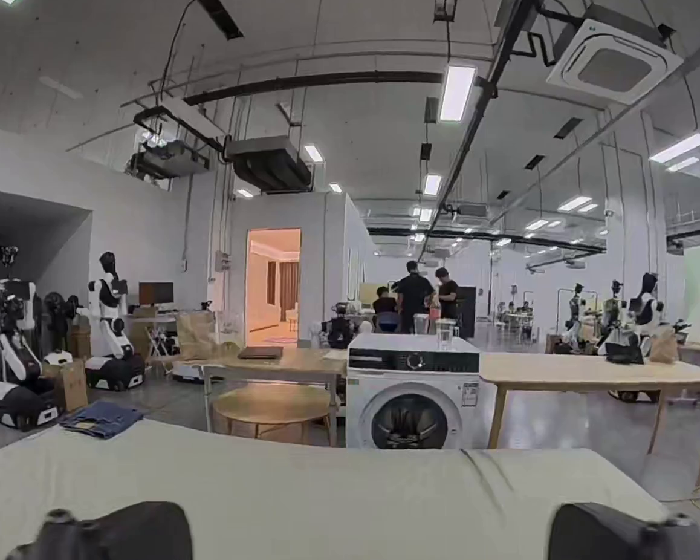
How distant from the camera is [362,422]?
1.431 m

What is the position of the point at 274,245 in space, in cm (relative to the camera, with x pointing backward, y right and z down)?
(-702.8, -156.1, -74.2)

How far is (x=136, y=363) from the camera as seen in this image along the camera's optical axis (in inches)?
132.63

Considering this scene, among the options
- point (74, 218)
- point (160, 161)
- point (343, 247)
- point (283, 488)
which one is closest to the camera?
point (283, 488)

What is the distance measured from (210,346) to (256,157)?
175.29 inches

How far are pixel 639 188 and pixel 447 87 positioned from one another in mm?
4545

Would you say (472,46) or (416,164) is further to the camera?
(416,164)

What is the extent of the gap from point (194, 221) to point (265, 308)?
7.435 ft

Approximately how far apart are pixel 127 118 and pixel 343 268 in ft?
16.800

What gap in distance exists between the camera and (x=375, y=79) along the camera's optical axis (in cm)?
369.3

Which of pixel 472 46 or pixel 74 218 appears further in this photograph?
pixel 74 218

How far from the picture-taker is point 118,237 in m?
4.718

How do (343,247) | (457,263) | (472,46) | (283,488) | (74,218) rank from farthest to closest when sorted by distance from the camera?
(457,263) > (343,247) > (74,218) > (472,46) > (283,488)

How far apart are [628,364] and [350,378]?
170.2 cm

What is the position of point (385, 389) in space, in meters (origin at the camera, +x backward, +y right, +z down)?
(-1.414, 0.154, 0.465)

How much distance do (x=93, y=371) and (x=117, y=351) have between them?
1.178ft

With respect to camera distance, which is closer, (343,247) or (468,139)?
(468,139)

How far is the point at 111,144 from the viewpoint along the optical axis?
198.44 inches

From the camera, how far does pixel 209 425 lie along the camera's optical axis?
1821 millimetres

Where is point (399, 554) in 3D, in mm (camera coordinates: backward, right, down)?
(-497, 89, 508)

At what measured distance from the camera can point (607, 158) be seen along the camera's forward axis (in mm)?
5321

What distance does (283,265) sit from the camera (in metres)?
7.012

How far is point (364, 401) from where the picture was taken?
1.430 metres
